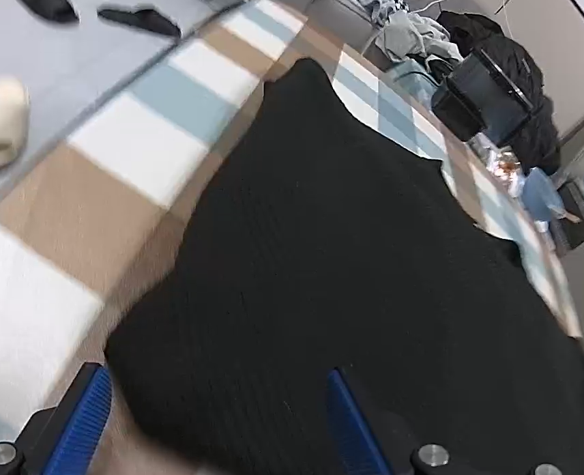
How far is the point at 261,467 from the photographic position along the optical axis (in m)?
0.164

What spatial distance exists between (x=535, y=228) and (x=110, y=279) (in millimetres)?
875

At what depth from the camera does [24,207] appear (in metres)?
0.174

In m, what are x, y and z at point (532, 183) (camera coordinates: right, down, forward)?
(0.857, -0.197, 1.299)

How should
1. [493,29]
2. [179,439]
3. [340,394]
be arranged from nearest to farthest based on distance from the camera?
[340,394] < [179,439] < [493,29]

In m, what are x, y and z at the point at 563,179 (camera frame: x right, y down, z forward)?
(2.294, -0.506, 2.951)

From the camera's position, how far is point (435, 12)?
2.254 metres

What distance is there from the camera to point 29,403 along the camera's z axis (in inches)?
5.06

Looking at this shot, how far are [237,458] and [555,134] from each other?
2.401m

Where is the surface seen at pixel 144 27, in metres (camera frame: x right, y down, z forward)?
(-0.569, -0.885, 1.512)

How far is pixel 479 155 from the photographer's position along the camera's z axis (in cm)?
126.3

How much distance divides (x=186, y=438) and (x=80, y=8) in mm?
1777

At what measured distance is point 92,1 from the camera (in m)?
1.450

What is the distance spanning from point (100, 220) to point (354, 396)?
15.9 cm

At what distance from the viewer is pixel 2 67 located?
0.963 metres

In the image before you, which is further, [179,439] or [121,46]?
[121,46]

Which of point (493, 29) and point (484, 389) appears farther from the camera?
point (493, 29)

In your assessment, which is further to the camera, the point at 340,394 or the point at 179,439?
the point at 179,439

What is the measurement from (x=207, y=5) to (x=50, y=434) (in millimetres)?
2353

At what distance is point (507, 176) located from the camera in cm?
127.9

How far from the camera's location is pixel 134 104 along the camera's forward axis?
10.54 inches

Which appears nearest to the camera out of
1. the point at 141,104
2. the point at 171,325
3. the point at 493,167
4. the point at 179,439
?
the point at 179,439

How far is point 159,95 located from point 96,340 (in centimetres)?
19.8
